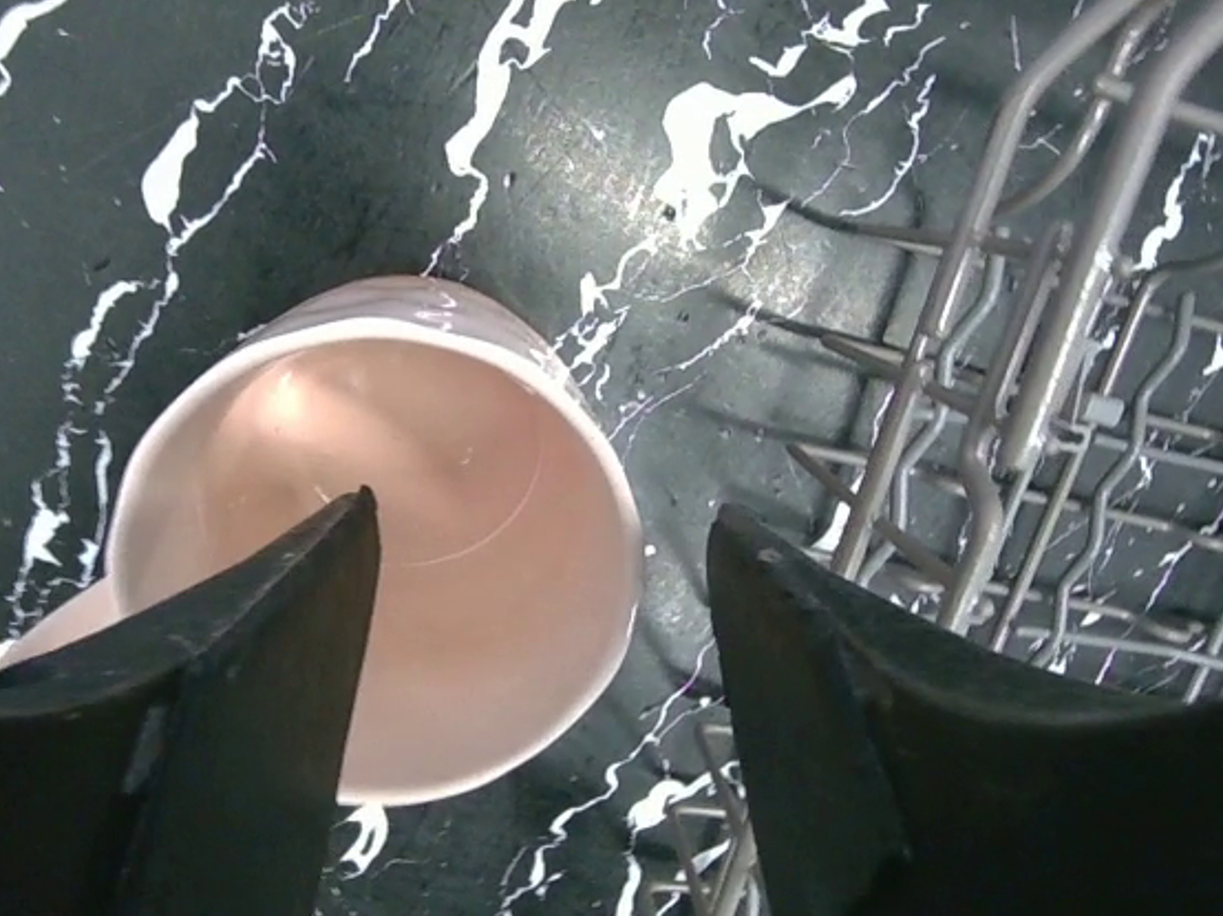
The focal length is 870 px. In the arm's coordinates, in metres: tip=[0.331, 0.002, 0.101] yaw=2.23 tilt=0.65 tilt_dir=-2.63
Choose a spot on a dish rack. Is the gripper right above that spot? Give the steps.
Dish rack: pixel (1054, 493)
Where the gripper would land: (511, 418)
Gap right in the image ≈ 0.153 m
Gap up in the image ≈ -0.025 m
Image right, in the arm's axes = (cos(yaw), sin(yaw)) = (cos(2.23), sin(2.23)) = (-0.612, 0.790)
Image up, in the arm's axes = (-sin(yaw), cos(yaw)) = (-0.790, -0.612)
Move = gap right × image right + gap up × image up = 0.153 × (-0.612, 0.790) + (-0.025) × (-0.790, -0.612) = (-0.074, 0.136) m
Goal = tip + move = (0.331, 0.002) + (-0.074, 0.136) = (0.257, 0.138) m
Distance to move = √((-0.074)² + 0.136²) = 0.155 m
Lined up (within 0.02 m)? 0.155 ≥ 0.02, so no
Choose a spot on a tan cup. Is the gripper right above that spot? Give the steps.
Tan cup: pixel (405, 387)
Where the gripper would land: (511, 418)
Gap right in the image ≈ -0.027 m
Gap up in the image ≈ 0.008 m
Image right, in the arm's axes = (cos(yaw), sin(yaw)) = (cos(2.23), sin(2.23)) = (-0.612, 0.790)
Image up, in the arm's axes = (-sin(yaw), cos(yaw)) = (-0.790, -0.612)
Move = gap right × image right + gap up × image up = -0.027 × (-0.612, 0.790) + 0.008 × (-0.790, -0.612) = (0.010, -0.026) m
Goal = tip + move = (0.331, 0.002) + (0.010, -0.026) = (0.341, -0.024) m
Distance to move = √(0.010² + (-0.026)²) = 0.028 m
Lined up (within 0.02 m)? 0.028 ≥ 0.02, so no
